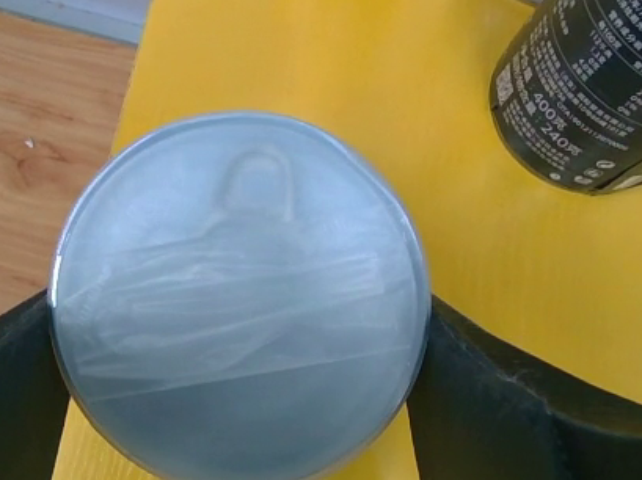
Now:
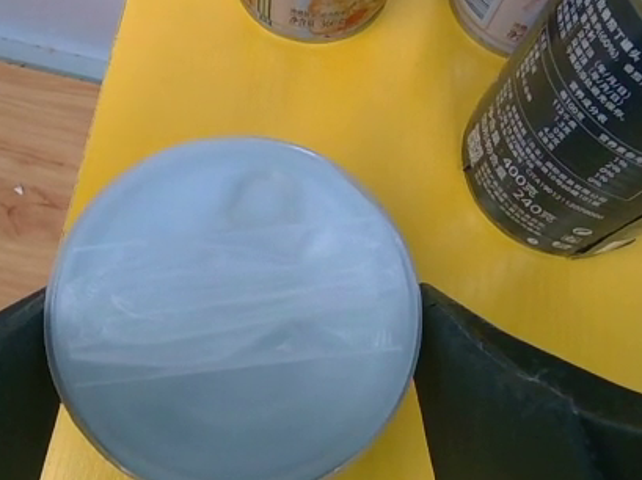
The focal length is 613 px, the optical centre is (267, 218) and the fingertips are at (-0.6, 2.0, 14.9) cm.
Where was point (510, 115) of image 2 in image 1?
[545, 50]
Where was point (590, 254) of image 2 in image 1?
[609, 191]
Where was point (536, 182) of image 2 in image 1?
[565, 115]
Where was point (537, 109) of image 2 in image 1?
[573, 41]
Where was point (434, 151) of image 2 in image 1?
[461, 94]
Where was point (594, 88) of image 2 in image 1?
[633, 16]
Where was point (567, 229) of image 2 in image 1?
[591, 162]
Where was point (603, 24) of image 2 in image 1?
out of view
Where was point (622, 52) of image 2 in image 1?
out of view
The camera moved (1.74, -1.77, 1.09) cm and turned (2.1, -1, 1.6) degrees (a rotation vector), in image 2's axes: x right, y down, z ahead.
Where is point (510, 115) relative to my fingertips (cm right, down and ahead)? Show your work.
In image 1: (545, 50)
Lens distortion: small
Without the rotation = (545, 50) rotated by (-2.1, 1, -1.6) degrees = (551, 65)
Shift in y = 65 - 115 = -50 px
Pixels from centre = 65 - 218 = -153 px
Depth = (focal length · move down - pixels from centre · move ahead) / shift = (613 · (-1.77) - (-153) · 1.09) / (-50) = (-1085.01 - (-166.77)) / (-50) = -918.24 / (-50) = 18.4 cm
Right of the camera = (x - centre x) · depth / focal length = (510 - 267) · 18.4 / 613 = 7.3 cm
Down from the camera = (y - centre y) · depth / focal length = (115 - 218) · 18.4 / 613 = -3.1 cm
Offset = (right, down, depth) - fingertips = (7.3, -3.1, 18.4) - (-0.6, 2.0, 14.9) = (7.9, -5.1, 3.5) cm
Is that point where the fingertips would close? no
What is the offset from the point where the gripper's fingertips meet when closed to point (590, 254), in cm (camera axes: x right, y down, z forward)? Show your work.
In image 1: (609, 191)
Lens distortion: small
Without the rotation = (609, 191) rotated by (-2.1, 1, -1.6) degrees = (622, 204)
Shift in y = 204 - 254 = -50 px
Pixels from centre = 204 - 218 = -14 px
Depth = (focal length · move down - pixels from centre · move ahead) / shift = (613 · (-1.77) - (-14) · 1.09) / (-50) = (-1085.01 - (-15.26)) / (-50) = -1069.75 / (-50) = 21.4 cm
Right of the camera = (x - centre x) · depth / focal length = (590 - 267) · 21.4 / 613 = 11.3 cm
Down from the camera = (y - centre y) · depth / focal length = (254 - 218) · 21.4 / 613 = 1.3 cm
Offset = (right, down, depth) - fingertips = (11.3, 1.3, 21.4) - (-0.6, 2.0, 14.9) = (11.9, -0.7, 6.5) cm
Is that point where the fingertips would close? no
